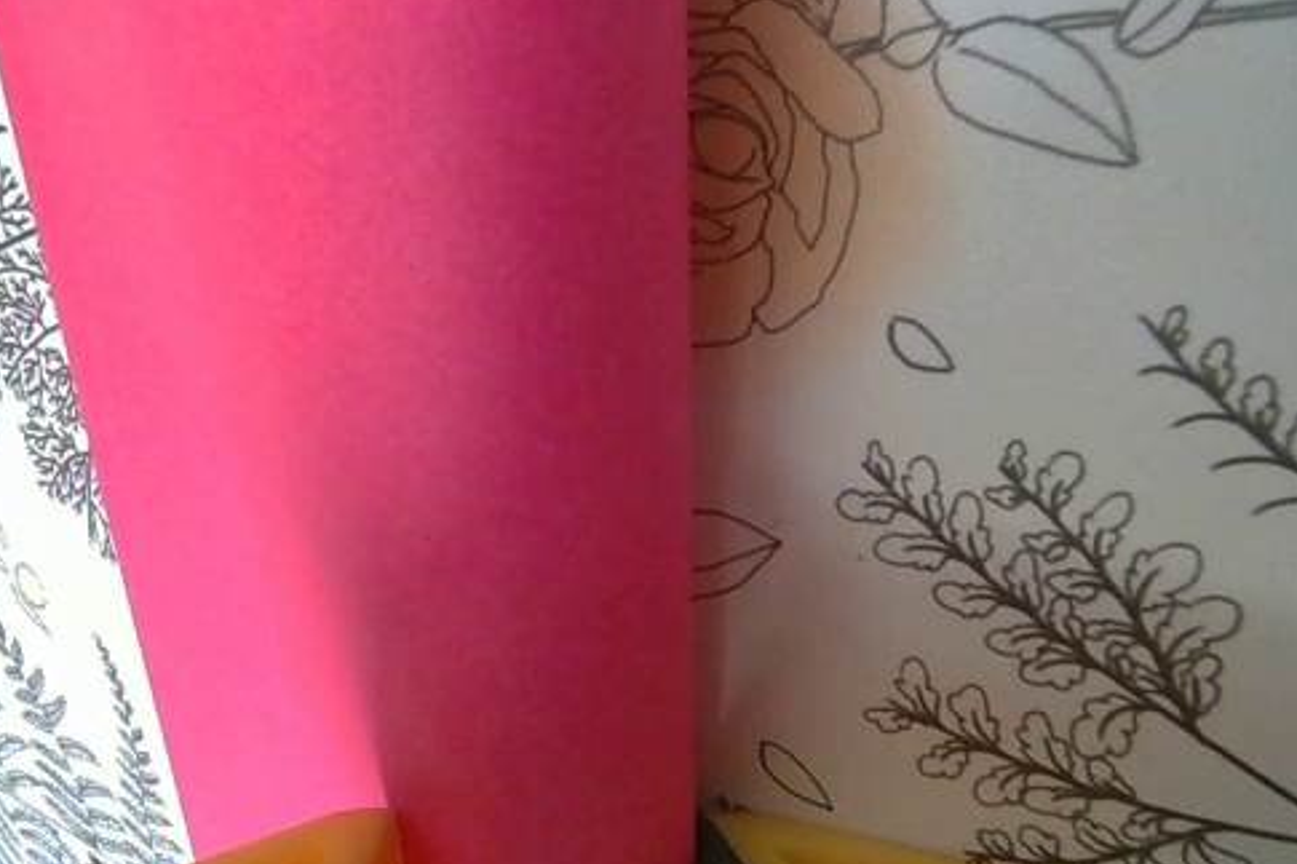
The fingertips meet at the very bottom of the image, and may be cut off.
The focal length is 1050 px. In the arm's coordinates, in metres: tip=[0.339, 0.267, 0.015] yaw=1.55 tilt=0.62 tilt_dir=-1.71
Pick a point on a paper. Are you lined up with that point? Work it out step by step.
Paper: at (1046, 100)
Where the gripper would land if it went straight down: (558, 851)
Offset right in the picture ~ 0.031 m
Offset up in the picture ~ 0.064 m
Picture right, in the arm's axes = (cos(yaw), sin(yaw)) = (cos(1.55), sin(1.55)) = (0.021, 1.000)
Picture up, in the arm's axes = (-sin(yaw), cos(yaw)) = (-1.000, 0.021)
Move = offset right * picture right + offset up * picture up = 0.031 * (0.021, 1.000) + 0.064 * (-1.000, 0.021) = (-0.063, 0.032) m
New position = tip + move = (0.339, 0.267) + (-0.063, 0.032) = (0.276, 0.299) m
Length of the move = sqrt((-0.063)**2 + 0.032**2) = 0.071 m
Lined up (within 0.02 m)? 0.071 >= 0.02, so no
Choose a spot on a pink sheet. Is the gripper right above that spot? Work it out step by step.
Pink sheet: at (343, 68)
Where the gripper would land if it went straight down: (558, 851)
Offset right in the picture ~ -0.004 m
Offset up in the picture ~ 0.066 m
Picture right, in the arm's axes = (cos(yaw), sin(yaw)) = (cos(1.55), sin(1.55)) = (0.021, 1.000)
Picture up, in the arm's axes = (-sin(yaw), cos(yaw)) = (-1.000, 0.021)
Move = offset right * picture right + offset up * picture up = -0.004 * (0.021, 1.000) + 0.066 * (-1.000, 0.021) = (-0.066, -0.003) m
New position = tip + move = (0.339, 0.267) + (-0.066, -0.003) = (0.273, 0.264) m
Length of the move = sqrt((-0.066)**2 + (-0.003)**2) = 0.066 m
Lined up (within 0.02 m)? 0.066 >= 0.02, so no
